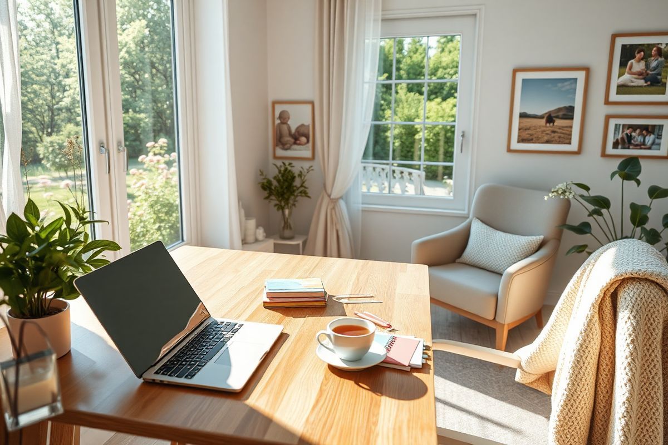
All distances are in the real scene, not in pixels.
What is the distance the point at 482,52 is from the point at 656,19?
1.05 m

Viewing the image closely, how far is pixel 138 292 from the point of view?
1.10 m

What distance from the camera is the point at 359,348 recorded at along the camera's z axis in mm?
1038

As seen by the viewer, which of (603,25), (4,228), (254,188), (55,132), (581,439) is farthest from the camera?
(254,188)

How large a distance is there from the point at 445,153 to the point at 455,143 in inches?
4.1

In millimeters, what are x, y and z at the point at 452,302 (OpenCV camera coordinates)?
(706, 478, 2930)

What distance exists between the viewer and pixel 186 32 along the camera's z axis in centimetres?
306

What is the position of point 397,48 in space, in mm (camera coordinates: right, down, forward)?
(477, -1303, 3693)

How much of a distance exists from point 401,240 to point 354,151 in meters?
0.79

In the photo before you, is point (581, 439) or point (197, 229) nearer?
point (581, 439)

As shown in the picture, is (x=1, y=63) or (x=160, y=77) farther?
(x=160, y=77)

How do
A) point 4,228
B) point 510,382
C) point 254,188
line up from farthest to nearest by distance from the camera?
point 254,188 > point 510,382 > point 4,228

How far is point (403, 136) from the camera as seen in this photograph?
12.5 feet

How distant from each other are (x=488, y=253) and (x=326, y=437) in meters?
2.50

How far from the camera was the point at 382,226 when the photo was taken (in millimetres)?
3924

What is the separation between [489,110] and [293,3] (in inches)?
67.0

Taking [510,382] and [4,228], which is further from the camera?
[510,382]

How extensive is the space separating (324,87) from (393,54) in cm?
57

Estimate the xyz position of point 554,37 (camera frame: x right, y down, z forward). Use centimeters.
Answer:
(147, -123, 328)

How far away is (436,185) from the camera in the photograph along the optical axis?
381 centimetres

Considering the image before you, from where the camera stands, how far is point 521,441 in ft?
6.81

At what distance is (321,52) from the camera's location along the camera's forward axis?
3.72 m

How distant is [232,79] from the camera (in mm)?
3383
